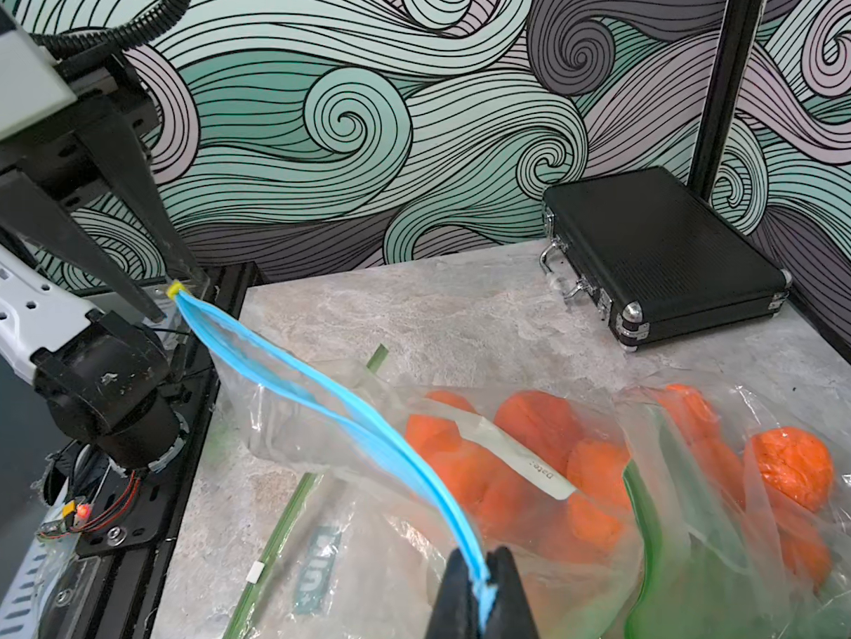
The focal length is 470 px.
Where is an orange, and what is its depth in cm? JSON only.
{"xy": [794, 460], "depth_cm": 37.8}
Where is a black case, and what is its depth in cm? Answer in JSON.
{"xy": [668, 267], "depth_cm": 57.8}
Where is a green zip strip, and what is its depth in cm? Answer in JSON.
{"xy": [242, 618], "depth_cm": 37.4}
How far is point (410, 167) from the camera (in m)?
0.71
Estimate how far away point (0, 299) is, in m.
0.36
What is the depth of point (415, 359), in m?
0.57
